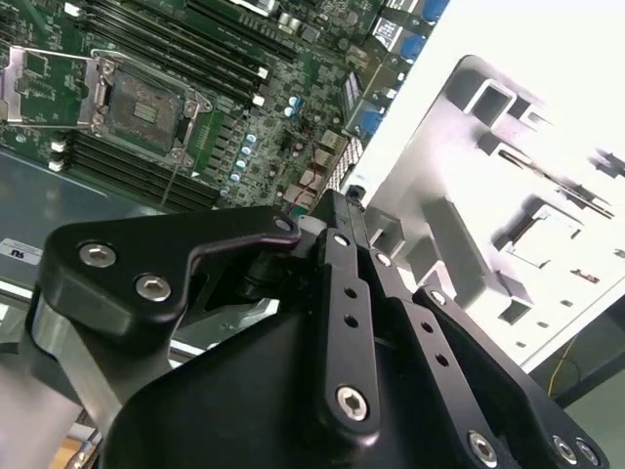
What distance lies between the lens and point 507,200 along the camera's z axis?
0.38 meters

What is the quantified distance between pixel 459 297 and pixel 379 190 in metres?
0.14

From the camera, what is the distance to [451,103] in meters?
0.33

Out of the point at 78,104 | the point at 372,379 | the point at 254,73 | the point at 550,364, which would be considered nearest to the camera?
the point at 372,379

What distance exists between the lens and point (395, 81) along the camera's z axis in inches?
8.23

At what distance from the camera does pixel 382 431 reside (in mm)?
69

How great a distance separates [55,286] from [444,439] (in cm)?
7.3

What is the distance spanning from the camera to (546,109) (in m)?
0.33

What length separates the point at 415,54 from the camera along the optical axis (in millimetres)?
176

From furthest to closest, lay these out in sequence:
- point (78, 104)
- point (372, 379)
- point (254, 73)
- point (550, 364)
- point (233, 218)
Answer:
point (550, 364), point (78, 104), point (254, 73), point (233, 218), point (372, 379)

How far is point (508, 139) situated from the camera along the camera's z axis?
0.35 meters

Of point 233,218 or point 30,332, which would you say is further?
point 233,218

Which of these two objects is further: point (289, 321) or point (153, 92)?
point (153, 92)

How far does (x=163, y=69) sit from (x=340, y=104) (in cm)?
14.8

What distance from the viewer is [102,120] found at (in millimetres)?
333

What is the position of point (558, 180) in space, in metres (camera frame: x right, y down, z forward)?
(0.237, -0.049, 0.367)

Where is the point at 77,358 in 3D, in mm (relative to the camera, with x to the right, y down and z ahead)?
(-42, 23, 69)

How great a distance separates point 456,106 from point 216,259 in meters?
0.31

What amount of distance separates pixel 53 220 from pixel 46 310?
0.30 meters

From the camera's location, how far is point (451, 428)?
67mm

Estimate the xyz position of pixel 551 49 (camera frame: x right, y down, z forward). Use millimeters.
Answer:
(195, -148, 310)

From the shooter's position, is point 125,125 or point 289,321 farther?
point 125,125

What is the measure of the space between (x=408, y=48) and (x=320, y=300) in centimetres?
15.8
